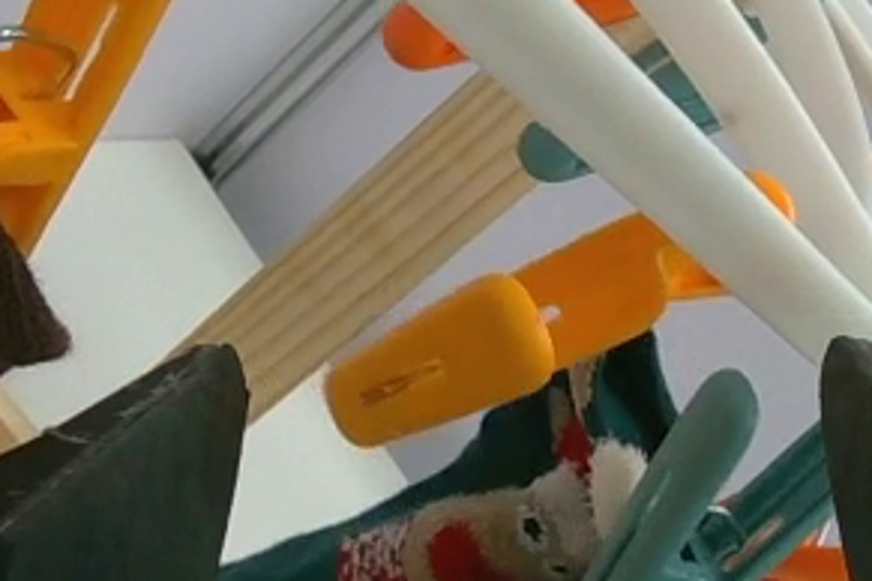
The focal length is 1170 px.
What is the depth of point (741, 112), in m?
0.165
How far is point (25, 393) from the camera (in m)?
0.654
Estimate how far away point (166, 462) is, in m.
0.118
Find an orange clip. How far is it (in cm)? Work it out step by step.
Pixel: (492, 339)
Endpoints: (488, 277), (542, 381)
Apparent span = √((542 − 488)² + (381 − 277)²) = 117 px
True span ≈ 1.7 cm
Depth = focal length × true span ÷ apparent span = 1170 × 1.7 ÷ 117 = 17.0 cm
